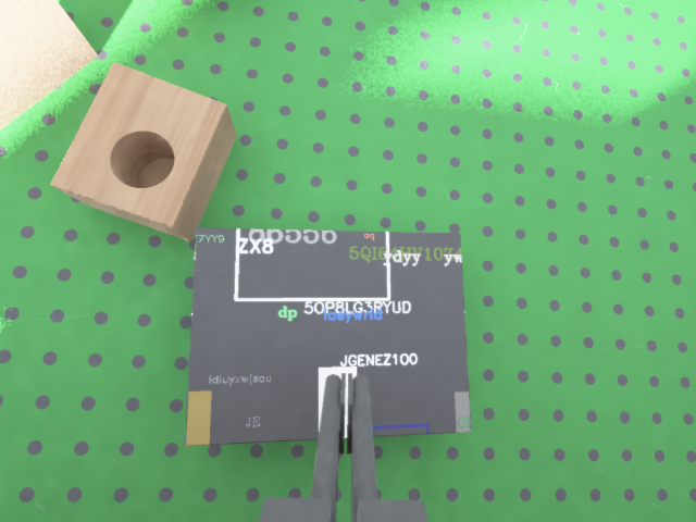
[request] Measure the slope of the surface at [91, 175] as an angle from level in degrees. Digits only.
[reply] 0
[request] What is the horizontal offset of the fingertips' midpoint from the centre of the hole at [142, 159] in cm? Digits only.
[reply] 16.0
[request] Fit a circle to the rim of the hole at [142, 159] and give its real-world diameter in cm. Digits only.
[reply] 3.3
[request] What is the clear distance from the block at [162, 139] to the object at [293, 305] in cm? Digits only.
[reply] 1.0
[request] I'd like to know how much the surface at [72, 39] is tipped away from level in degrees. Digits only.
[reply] 90
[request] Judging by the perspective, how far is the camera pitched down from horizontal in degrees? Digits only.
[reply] 79
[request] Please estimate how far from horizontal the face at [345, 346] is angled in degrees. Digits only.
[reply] 0
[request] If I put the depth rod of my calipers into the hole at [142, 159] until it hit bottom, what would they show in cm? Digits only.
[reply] 3.7
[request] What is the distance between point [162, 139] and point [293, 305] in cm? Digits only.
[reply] 11.8
